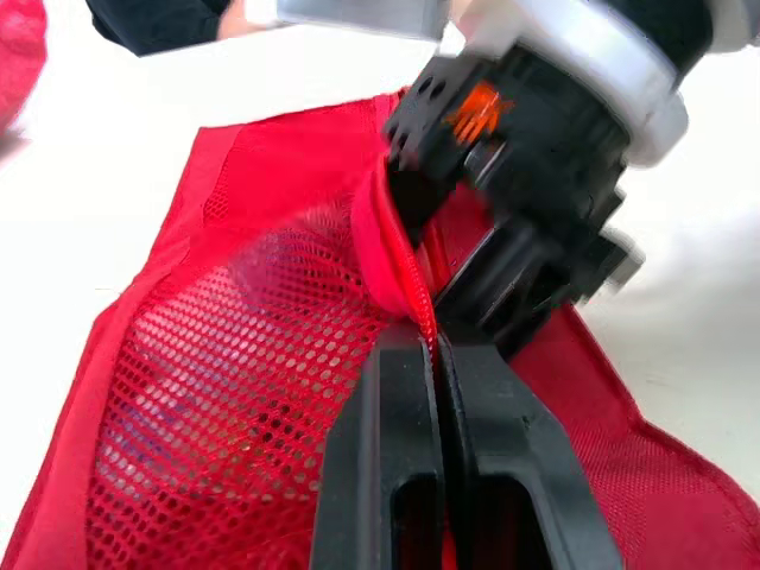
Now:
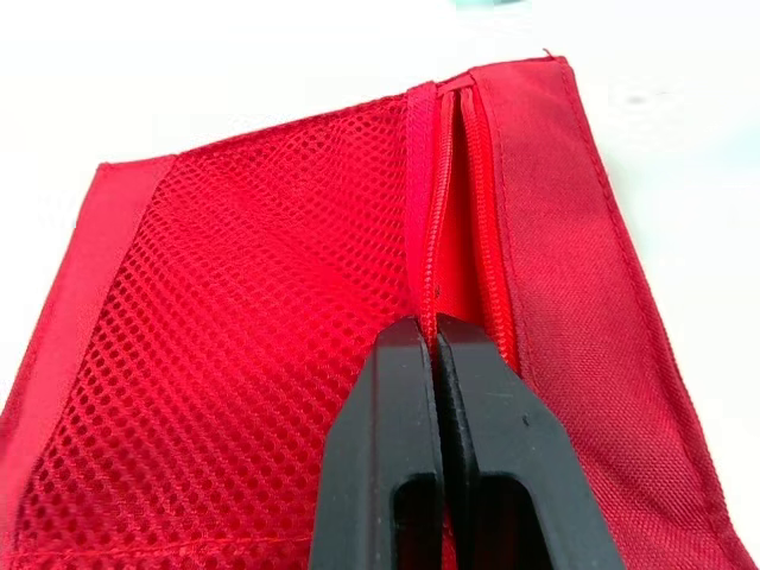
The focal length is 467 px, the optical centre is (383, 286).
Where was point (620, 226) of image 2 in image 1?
hidden
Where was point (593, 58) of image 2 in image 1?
hidden
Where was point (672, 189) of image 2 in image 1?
hidden
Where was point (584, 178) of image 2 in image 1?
hidden
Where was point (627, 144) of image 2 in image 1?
hidden
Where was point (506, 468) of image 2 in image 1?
on the gripper
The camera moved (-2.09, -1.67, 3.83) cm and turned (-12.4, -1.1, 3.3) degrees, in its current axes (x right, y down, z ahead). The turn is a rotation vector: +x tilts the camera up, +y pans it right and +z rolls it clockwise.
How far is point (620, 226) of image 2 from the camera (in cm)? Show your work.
Same point in image 1: hidden, so can't triangulate
Depth by eye ≈ 11.4 cm
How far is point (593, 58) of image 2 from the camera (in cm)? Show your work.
Same point in image 1: hidden, so can't triangulate
Depth by eye ≈ 17.4 cm
